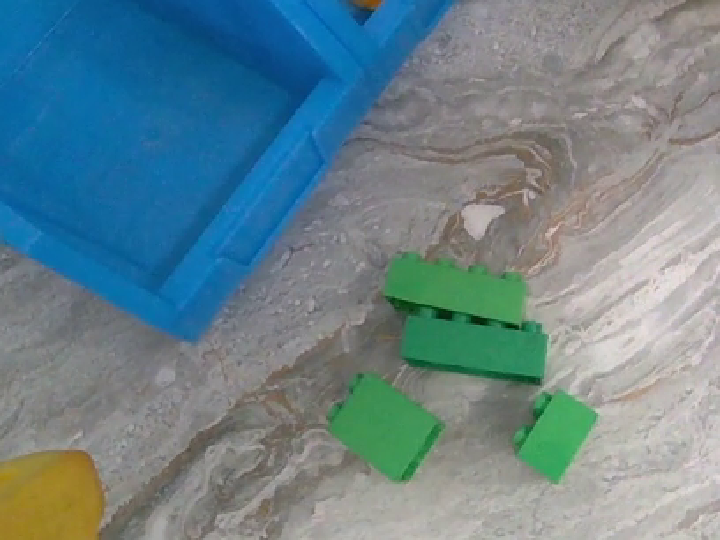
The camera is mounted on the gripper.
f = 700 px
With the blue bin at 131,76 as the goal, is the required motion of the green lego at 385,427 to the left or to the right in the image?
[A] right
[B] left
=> B
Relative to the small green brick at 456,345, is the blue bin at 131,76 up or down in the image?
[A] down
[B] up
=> B
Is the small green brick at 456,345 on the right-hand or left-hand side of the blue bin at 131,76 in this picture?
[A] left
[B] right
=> B
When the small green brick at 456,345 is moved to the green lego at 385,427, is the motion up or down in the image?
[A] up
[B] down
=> B
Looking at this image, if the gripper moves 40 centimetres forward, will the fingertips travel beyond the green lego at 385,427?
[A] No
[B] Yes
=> B
